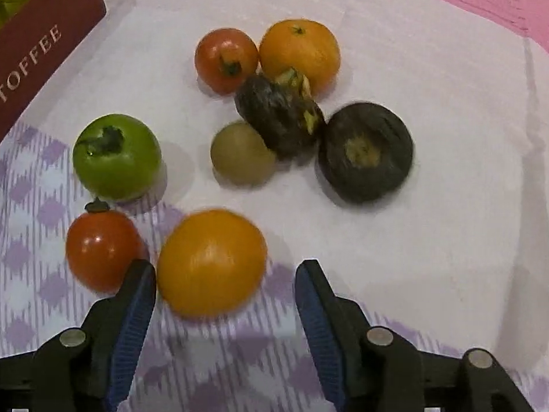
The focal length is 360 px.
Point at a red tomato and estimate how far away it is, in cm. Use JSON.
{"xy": [105, 250], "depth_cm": 11.3}
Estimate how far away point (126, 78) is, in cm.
19.1
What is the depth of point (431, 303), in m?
0.118
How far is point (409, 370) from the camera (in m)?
0.062
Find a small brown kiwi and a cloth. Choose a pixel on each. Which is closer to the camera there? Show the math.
Small brown kiwi: at (241, 154), depth ≈ 13.6 cm
Cloth: at (188, 401), depth ≈ 10.9 cm
Comparison: 10.9 < 13.6
Answer: cloth
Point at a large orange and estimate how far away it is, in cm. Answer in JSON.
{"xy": [212, 261], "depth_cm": 10.7}
